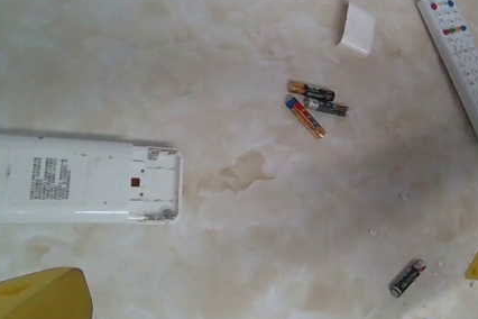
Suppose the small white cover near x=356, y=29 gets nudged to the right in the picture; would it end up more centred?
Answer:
no
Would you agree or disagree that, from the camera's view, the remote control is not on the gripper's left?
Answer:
agree
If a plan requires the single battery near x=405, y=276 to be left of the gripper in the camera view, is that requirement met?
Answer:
no
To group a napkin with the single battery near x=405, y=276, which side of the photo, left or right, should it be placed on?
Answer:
right
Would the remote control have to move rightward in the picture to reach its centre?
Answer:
no
